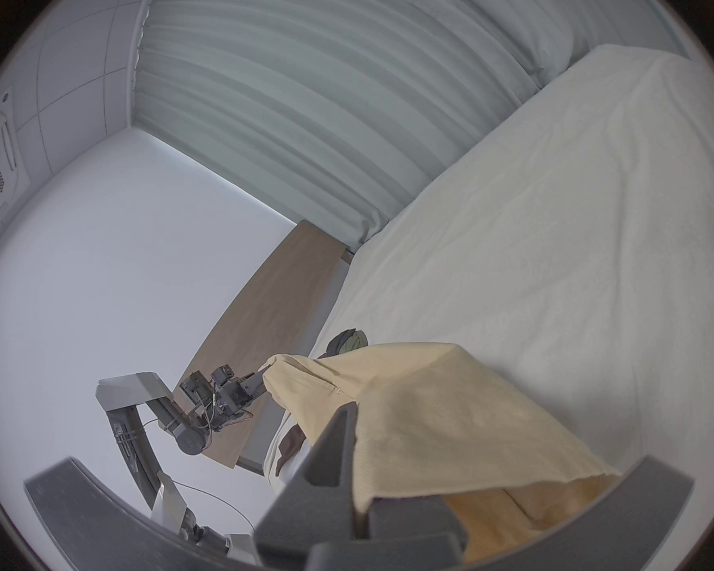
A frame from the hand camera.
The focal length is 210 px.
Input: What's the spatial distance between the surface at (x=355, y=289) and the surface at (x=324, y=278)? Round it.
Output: 38 cm
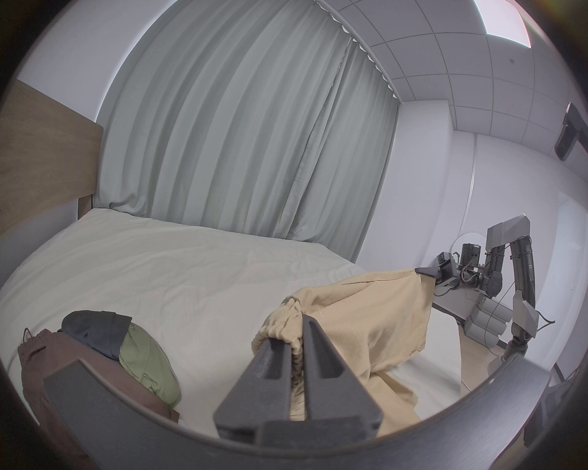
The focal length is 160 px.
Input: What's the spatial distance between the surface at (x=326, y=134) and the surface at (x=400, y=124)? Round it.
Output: 165 cm
